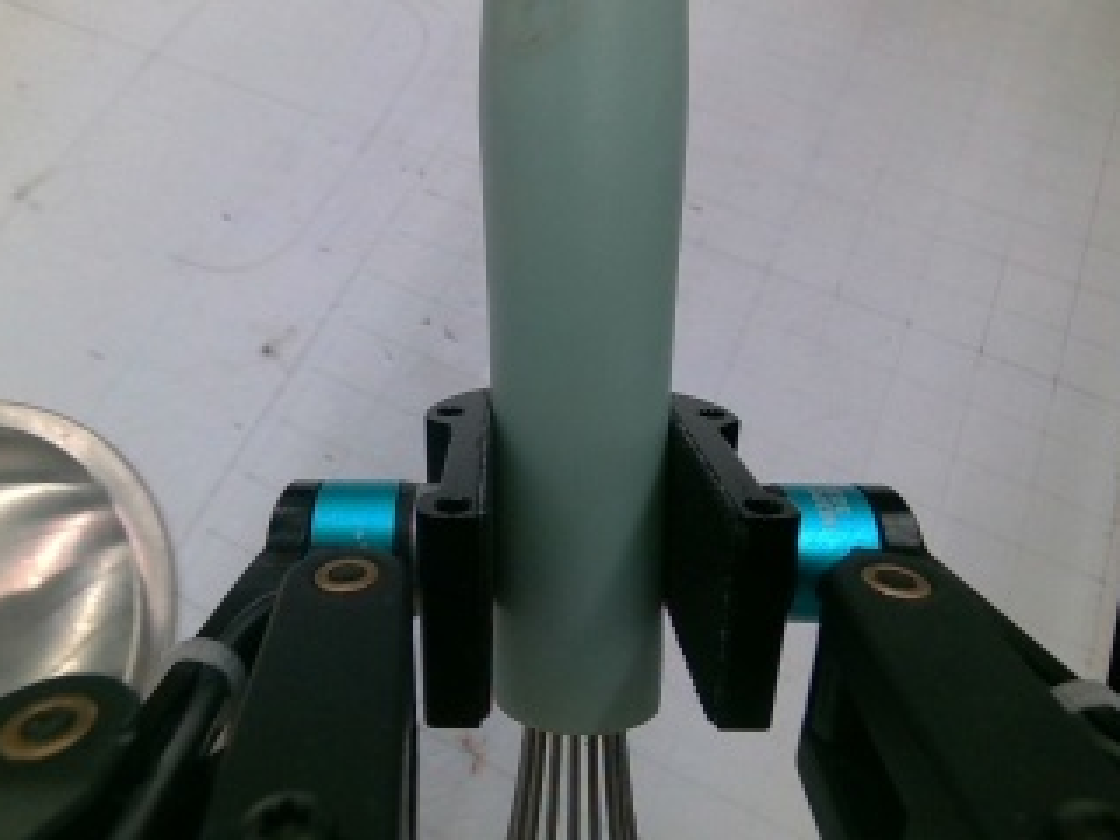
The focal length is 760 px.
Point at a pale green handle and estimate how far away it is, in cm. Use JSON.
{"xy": [586, 57], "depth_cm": 7.8}
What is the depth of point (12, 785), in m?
0.048
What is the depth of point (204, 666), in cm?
6.3
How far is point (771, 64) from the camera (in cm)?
29.3
